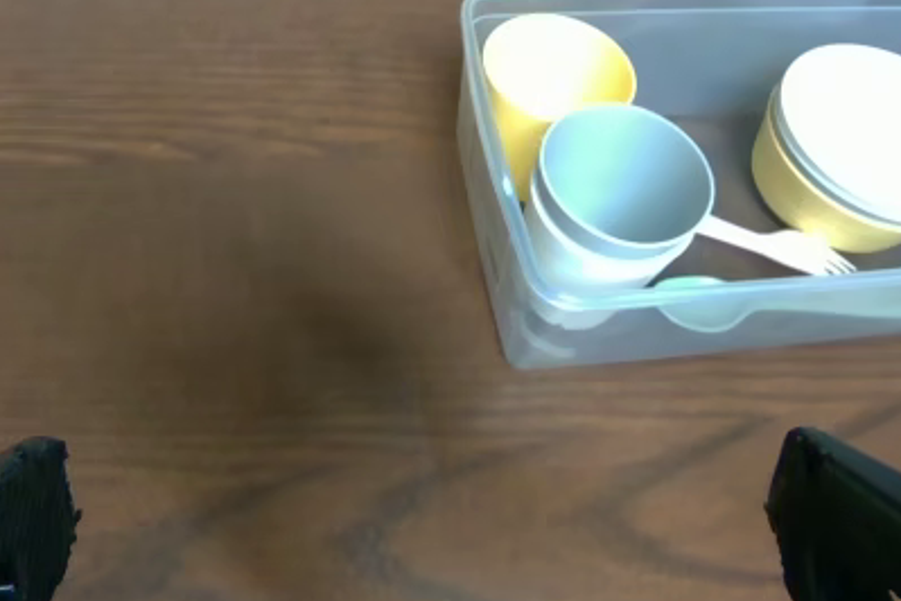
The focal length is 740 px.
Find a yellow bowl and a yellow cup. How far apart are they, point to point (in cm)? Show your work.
Yellow bowl: at (856, 233), depth ≈ 39.3 cm
Yellow cup: at (554, 64), depth ≈ 39.8 cm
Difference across the image ≈ 18.7 cm
Depth difference = 39.8 - 39.3 = 0.5 cm
Straight-line distance = √(difference across the image² + depth difference²) = √(18.7² + 0.5²) = 18.7 cm
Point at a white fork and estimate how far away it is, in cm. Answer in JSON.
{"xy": [791, 247], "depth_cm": 41.3}
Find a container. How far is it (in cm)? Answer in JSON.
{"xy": [710, 37], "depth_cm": 42.5}
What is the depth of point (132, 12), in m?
0.490
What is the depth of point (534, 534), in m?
0.328
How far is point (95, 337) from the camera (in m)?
0.362
